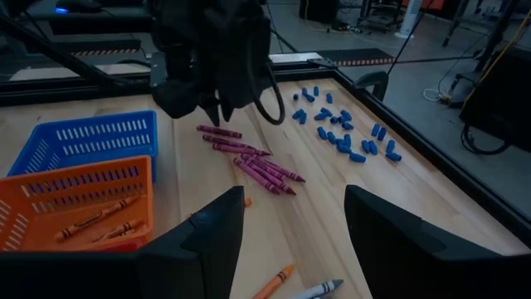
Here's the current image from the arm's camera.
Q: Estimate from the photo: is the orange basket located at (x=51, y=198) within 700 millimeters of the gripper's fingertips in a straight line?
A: yes
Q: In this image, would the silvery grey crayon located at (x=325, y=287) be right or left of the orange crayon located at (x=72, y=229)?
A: right
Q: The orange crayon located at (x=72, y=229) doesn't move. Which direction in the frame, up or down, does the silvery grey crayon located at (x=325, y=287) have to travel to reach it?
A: up
